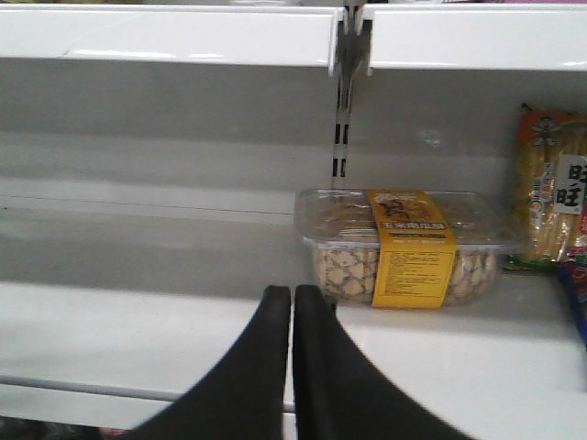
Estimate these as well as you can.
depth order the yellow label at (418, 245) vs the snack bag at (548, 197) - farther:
snack bag
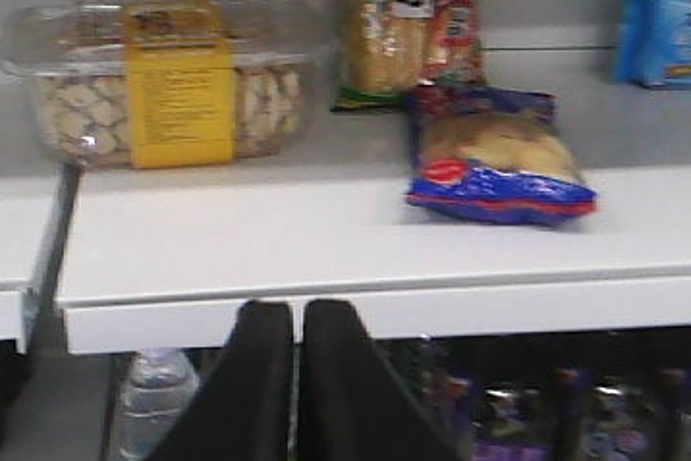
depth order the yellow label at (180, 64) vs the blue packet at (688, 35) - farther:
blue packet
